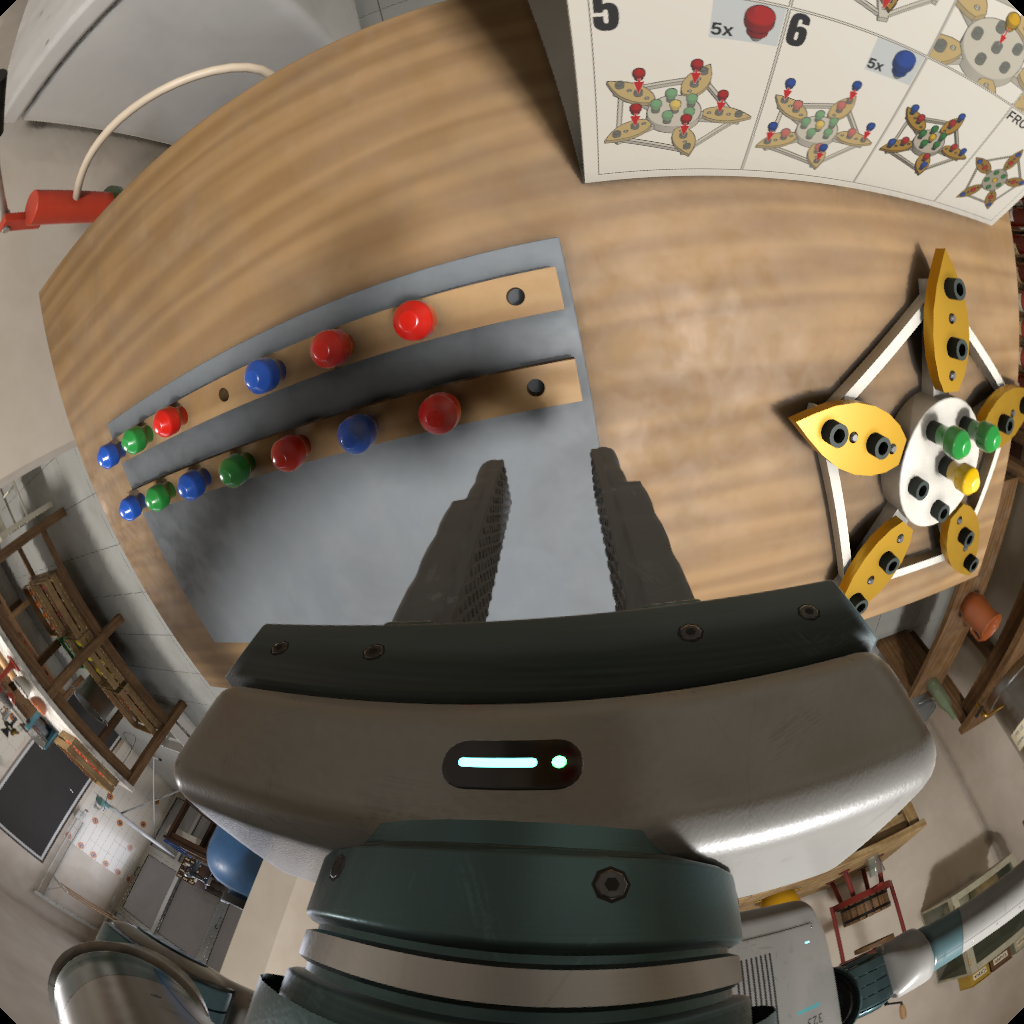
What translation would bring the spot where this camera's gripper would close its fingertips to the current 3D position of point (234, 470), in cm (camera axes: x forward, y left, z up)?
(7.3, 23.0, 1.5)

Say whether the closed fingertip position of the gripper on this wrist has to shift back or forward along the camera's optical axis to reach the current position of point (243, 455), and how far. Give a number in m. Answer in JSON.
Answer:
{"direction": "forward", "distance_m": 0.089}

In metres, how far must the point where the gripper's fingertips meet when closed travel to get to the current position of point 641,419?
0.122

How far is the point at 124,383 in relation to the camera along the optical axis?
0.304 metres

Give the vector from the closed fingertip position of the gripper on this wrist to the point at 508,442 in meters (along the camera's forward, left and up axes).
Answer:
(0.092, 0.021, 0.032)

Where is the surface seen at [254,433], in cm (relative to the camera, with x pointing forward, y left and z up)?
(31.0, 21.5, 6.5)

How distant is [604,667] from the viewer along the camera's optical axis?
0.214 feet

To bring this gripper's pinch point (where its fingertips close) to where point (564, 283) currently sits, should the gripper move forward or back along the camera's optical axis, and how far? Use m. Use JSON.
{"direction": "forward", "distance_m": 0.040}

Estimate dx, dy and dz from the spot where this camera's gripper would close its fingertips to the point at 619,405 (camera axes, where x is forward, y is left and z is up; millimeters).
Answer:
(82, -57, 57)

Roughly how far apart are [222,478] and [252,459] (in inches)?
1.26

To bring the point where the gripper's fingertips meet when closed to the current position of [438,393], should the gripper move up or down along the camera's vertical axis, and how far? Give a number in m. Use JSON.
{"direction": "up", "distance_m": 0.056}

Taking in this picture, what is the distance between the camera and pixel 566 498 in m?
0.314

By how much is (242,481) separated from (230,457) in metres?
0.021

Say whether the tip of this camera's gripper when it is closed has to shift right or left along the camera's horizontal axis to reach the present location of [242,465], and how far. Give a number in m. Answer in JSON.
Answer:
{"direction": "left", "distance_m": 0.227}

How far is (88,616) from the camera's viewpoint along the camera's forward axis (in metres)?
1.608

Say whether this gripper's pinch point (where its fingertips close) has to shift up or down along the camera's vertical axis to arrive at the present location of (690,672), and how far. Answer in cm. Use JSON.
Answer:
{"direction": "down", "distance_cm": 4.2}

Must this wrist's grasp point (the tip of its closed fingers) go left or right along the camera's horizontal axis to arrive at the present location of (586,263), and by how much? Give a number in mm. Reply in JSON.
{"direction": "right", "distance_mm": 31}

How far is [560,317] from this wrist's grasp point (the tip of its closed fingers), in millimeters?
120

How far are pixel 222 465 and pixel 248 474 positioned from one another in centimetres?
2.3

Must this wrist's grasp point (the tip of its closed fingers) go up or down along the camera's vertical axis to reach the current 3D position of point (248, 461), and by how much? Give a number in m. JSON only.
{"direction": "up", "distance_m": 0.023}
